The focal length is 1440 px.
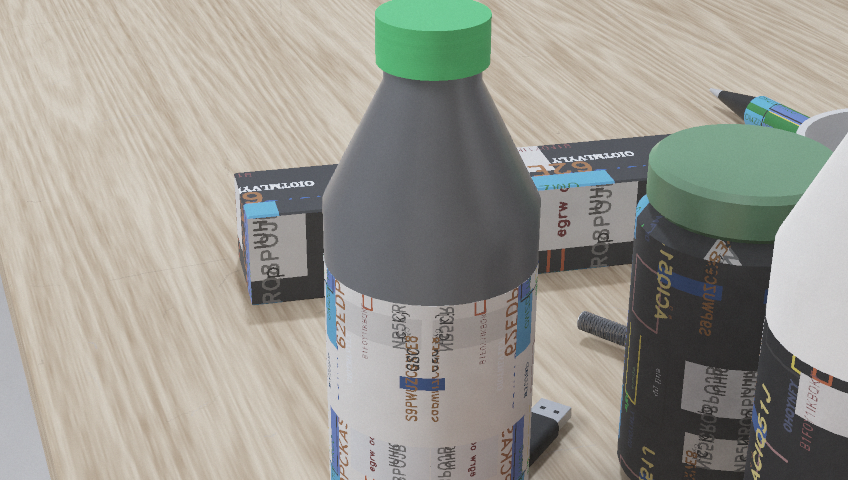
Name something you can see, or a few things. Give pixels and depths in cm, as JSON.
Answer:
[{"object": "jar", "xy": [704, 295], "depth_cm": 42.0}]

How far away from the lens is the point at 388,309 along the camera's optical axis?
1.232 ft

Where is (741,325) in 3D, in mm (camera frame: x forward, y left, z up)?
(420, -93, -25)

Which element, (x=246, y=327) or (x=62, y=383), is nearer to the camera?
(x=62, y=383)

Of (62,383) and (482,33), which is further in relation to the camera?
(62,383)

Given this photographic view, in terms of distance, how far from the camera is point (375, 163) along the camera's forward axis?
0.370 meters

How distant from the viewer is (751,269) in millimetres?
412

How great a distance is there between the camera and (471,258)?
368mm

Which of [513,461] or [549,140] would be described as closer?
[513,461]

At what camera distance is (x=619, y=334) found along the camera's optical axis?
54.5cm

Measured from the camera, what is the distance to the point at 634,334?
0.449 meters

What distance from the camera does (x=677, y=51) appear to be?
863 mm

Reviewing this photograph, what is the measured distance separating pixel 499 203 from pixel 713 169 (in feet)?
0.277

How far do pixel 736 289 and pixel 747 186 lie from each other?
30 millimetres

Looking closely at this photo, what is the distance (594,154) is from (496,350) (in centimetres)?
25.1

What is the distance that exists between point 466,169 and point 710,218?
85mm

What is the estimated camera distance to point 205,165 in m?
0.707

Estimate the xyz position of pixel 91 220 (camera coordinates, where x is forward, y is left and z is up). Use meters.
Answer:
(0.651, 0.151, 0.009)
